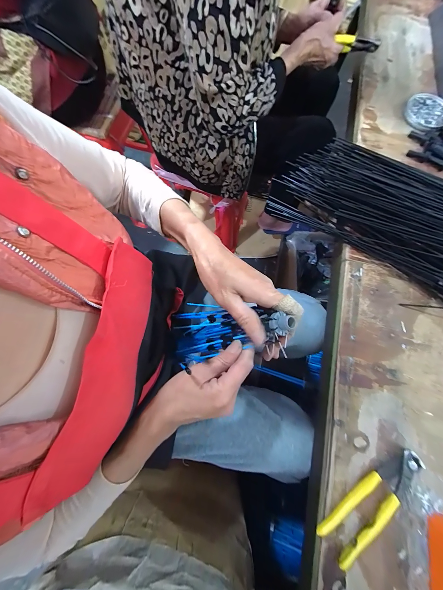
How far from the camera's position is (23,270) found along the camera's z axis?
14.3 cm

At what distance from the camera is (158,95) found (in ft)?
1.677

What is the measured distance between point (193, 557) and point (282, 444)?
0.224m

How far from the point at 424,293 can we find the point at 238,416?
14.84 inches

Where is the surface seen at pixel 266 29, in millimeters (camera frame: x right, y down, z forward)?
(89, -528, 431)

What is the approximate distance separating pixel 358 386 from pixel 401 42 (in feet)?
2.608

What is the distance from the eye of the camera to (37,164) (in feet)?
0.536

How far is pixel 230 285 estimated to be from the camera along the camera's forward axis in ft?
0.742

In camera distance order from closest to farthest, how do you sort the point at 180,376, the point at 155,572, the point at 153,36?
the point at 180,376 → the point at 155,572 → the point at 153,36

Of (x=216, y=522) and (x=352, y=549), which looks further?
(x=216, y=522)

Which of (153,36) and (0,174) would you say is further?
(153,36)

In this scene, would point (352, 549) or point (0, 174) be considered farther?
point (352, 549)

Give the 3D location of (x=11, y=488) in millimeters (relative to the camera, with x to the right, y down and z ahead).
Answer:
(-140, 130, 145)

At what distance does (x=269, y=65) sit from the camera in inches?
18.19

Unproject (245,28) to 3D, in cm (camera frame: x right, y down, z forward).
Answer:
(4.2, -46.3, 37.7)

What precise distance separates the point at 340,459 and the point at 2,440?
371mm

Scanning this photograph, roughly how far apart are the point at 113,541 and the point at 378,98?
38.07 inches

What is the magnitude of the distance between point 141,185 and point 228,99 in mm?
298

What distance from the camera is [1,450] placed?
13.9cm

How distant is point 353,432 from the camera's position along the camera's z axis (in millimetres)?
310

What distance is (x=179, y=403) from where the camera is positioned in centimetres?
23.5

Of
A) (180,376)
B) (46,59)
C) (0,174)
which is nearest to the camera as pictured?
(0,174)

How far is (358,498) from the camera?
0.284 meters
